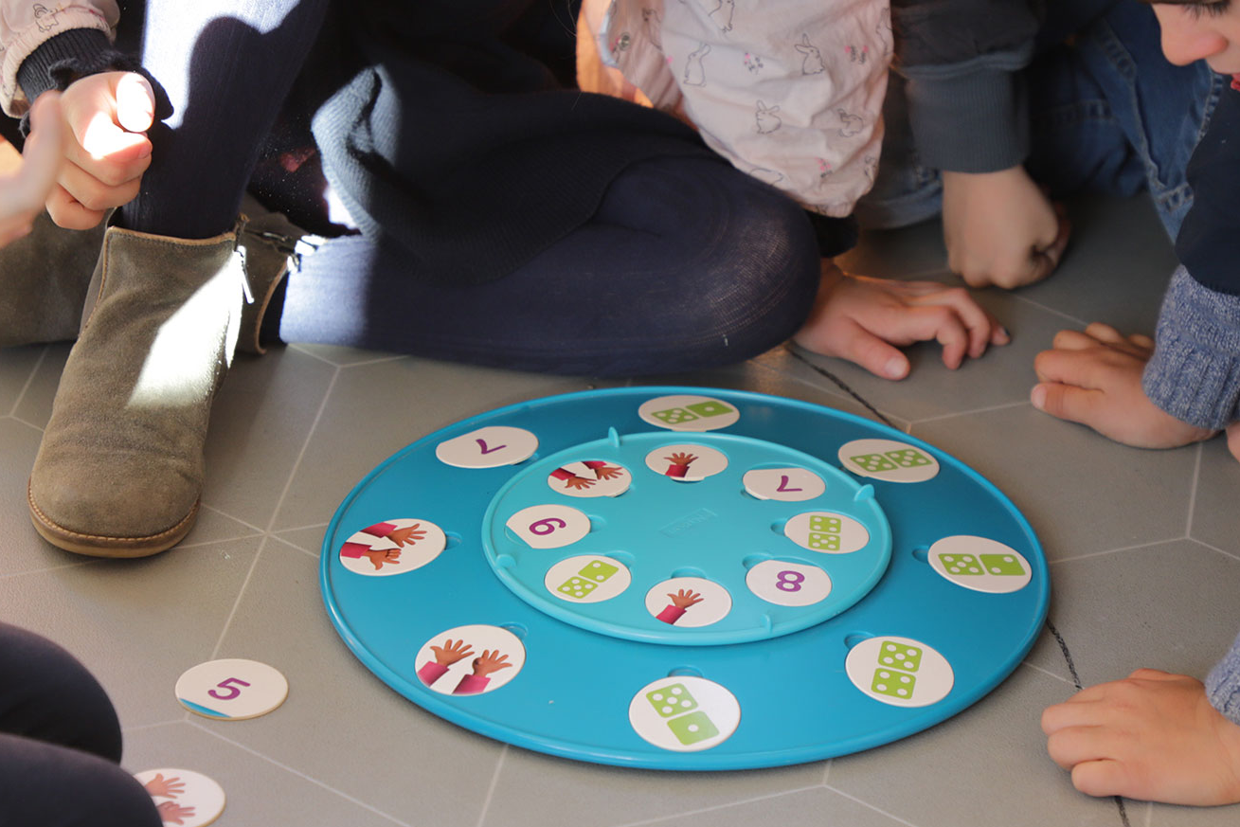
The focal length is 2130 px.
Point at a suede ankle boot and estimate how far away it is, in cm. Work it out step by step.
Position in the image: (138, 395)
Endpoints: (92, 552), (183, 239)
Span in the image = sqrt((183 - 92)^2 + (552 - 239)^2) = 326 px
Physical span: about 18.6 cm
Depth = focal length * physical span / span in the image = 2130 * 18.6 / 326 = 121.5 cm
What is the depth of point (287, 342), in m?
1.385
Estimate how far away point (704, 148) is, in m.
1.382
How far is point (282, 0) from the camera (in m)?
1.214
